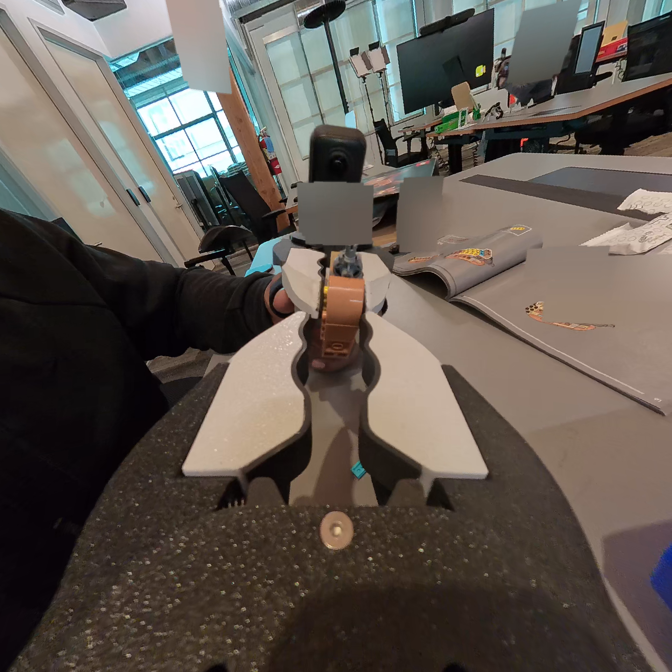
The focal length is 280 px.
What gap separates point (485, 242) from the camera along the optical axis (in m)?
0.332

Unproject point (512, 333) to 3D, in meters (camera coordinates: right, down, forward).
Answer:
(0.160, -0.002, 0.255)

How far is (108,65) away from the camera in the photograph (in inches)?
120.80

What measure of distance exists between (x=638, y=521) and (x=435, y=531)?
16.3cm

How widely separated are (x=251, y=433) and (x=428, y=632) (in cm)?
5.0

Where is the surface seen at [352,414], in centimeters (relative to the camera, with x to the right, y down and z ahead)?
(1.4, 6.7, 23.8)

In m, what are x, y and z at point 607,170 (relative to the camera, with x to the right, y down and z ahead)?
(0.463, -0.282, 0.481)

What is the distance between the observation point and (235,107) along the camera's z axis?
2.454 metres

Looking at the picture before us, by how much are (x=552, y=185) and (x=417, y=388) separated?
62.5cm

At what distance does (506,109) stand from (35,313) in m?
3.858

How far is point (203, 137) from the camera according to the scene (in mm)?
4720

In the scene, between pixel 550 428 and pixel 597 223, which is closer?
pixel 550 428

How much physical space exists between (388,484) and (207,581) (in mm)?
45

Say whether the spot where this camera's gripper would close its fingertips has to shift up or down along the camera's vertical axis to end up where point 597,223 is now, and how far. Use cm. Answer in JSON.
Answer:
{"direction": "up", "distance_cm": 13.3}

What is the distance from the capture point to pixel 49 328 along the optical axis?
0.244 meters

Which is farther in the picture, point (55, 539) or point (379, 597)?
point (55, 539)

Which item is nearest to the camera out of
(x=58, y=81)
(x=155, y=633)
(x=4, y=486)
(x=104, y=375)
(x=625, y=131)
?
(x=155, y=633)

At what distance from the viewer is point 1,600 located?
16.7 centimetres

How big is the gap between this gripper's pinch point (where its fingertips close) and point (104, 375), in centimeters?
25.9

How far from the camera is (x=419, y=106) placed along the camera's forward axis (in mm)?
4521

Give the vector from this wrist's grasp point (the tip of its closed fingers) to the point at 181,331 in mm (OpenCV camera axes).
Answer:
(-207, 4, 234)

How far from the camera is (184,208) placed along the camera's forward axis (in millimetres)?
3876

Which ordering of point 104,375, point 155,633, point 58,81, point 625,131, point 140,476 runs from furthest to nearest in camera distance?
point 58,81
point 625,131
point 104,375
point 140,476
point 155,633

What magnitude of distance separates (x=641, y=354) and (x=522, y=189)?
0.461 m

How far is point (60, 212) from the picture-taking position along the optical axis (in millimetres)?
2082

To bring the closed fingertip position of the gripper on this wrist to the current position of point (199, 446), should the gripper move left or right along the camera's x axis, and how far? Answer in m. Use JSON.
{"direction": "left", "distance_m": 0.032}

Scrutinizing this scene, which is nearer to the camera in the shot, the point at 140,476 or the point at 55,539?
the point at 140,476
